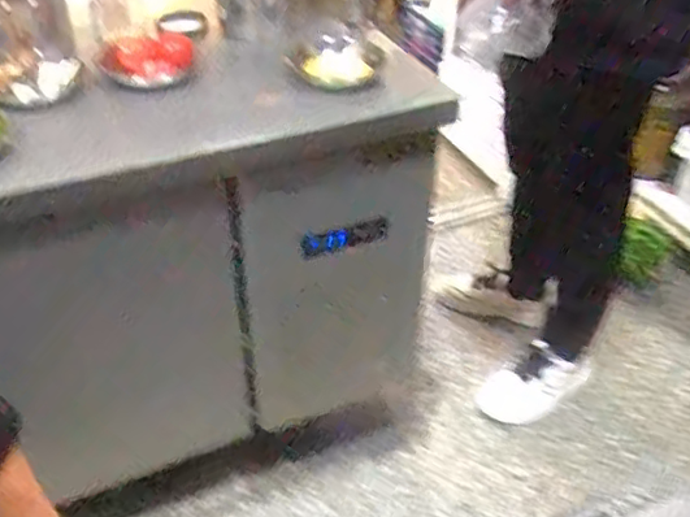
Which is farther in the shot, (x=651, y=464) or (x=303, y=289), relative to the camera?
(x=651, y=464)

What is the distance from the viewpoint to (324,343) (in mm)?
1164

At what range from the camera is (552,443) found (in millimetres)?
1534

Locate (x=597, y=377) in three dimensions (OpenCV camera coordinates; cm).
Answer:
(56.2, 26.5, 164.0)

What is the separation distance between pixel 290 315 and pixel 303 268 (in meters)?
0.080

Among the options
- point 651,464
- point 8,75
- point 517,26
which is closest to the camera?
point 8,75

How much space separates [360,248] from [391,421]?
58.0cm

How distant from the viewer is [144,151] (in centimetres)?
106.6

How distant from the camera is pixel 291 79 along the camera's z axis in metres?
1.071

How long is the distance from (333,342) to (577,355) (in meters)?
0.675

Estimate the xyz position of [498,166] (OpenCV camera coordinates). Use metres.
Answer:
(0.460, -0.275, 2.199)

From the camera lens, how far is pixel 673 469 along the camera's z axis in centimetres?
148.1

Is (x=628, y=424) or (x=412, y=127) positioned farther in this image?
(x=628, y=424)

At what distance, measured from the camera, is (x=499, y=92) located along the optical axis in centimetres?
206.3

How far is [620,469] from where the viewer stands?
1487 millimetres

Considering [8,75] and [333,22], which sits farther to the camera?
[333,22]

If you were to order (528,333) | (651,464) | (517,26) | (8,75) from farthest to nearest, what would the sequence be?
(528,333) > (651,464) > (517,26) > (8,75)

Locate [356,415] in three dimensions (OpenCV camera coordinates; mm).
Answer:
(25, 338, 1597)

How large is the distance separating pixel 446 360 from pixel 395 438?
9.43 inches

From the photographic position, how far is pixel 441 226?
2.030 m

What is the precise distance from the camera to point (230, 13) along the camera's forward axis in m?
1.153

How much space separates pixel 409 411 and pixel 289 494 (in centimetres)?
31.9

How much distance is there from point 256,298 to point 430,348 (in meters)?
0.650
